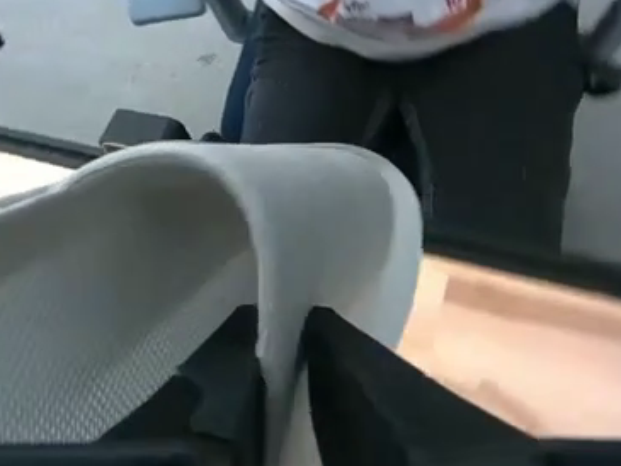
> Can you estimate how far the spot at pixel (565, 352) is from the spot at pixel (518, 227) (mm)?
362 millimeters
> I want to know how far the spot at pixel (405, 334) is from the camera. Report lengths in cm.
31 centimeters
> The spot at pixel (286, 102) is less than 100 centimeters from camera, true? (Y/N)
Y
